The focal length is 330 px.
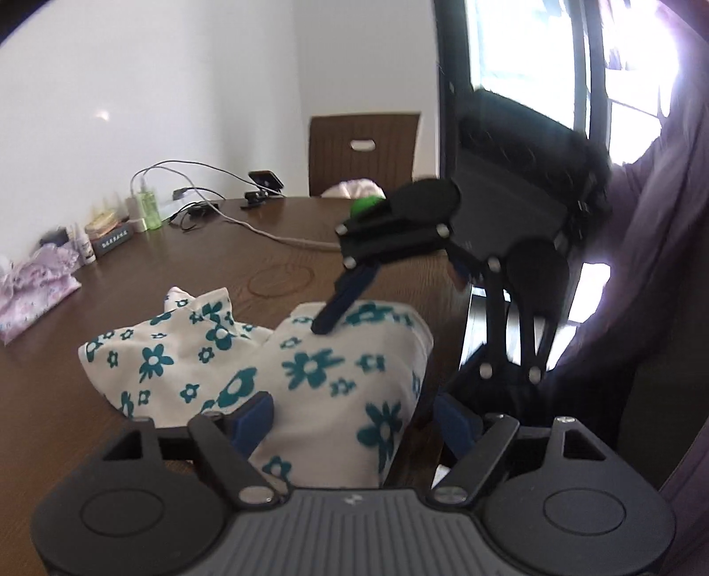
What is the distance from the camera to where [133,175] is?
0.65 meters

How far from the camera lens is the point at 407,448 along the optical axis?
0.597 ft

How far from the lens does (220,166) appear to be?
3.023 ft

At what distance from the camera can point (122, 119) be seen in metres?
0.56

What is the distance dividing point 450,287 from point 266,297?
18.9 centimetres

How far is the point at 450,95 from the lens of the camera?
1.03 m

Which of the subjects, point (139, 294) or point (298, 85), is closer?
point (139, 294)

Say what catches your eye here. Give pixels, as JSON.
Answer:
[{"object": "floral garment", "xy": [310, 368]}, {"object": "wooden table", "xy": [67, 399]}]

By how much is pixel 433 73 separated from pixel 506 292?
127.3cm

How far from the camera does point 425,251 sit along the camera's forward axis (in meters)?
0.19

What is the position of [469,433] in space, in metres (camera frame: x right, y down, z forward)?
(0.038, 0.038, 0.101)

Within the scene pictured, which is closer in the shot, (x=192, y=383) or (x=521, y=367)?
(x=521, y=367)

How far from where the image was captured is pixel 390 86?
1.06 meters

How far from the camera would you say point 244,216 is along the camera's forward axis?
0.59 meters

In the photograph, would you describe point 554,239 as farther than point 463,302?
No

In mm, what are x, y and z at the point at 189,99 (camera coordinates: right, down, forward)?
(-488, -649, 720)

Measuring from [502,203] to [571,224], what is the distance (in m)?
0.04

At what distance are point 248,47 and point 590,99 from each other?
1.33 metres
